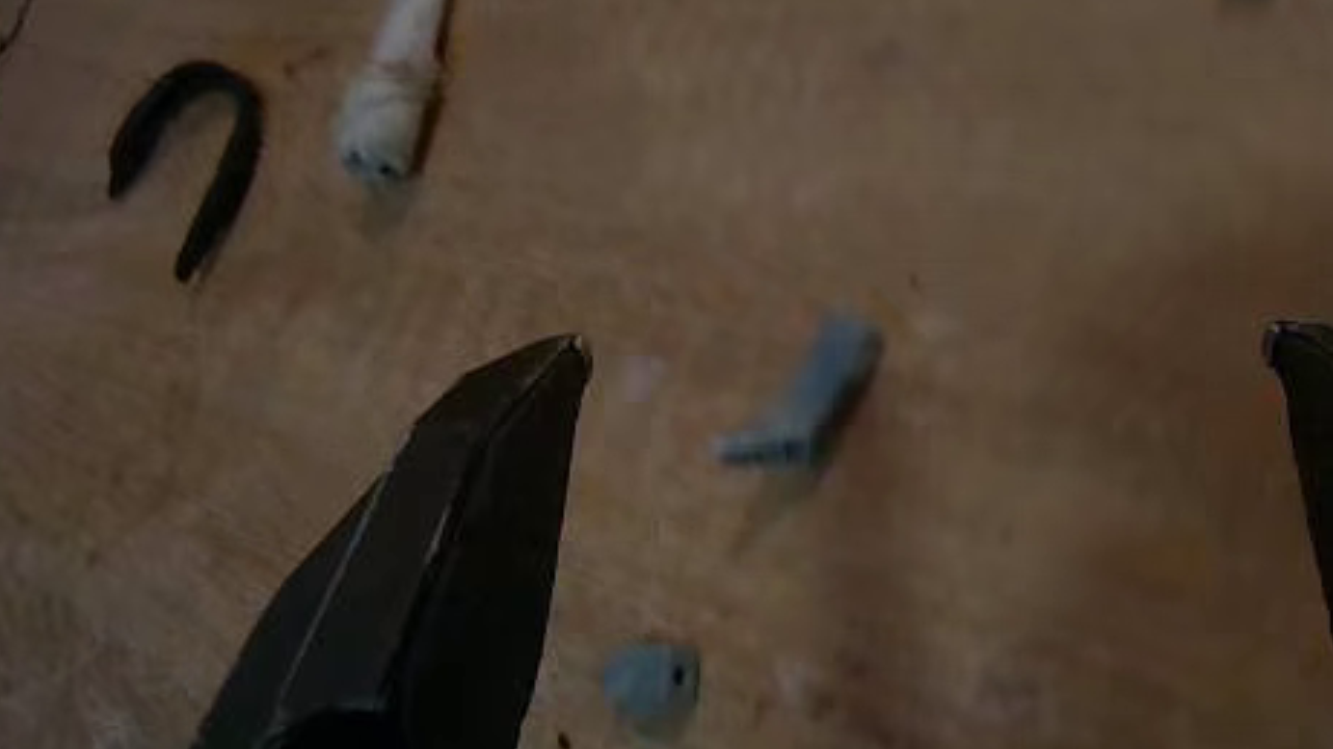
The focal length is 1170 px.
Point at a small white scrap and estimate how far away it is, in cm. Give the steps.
Pixel: (388, 93)
Opposite edges: (372, 57), (438, 78)
Apparent span = sqrt((438 - 372)**2 + (78 - 57)**2) = 69 px
Real span ~ 1.8 cm
Distance = focal length * real span / apparent span = 1170 * 1.8 / 69 = 30.5 cm
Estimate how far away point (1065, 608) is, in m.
0.180
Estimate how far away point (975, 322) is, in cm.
21.1
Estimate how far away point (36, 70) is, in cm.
49.1
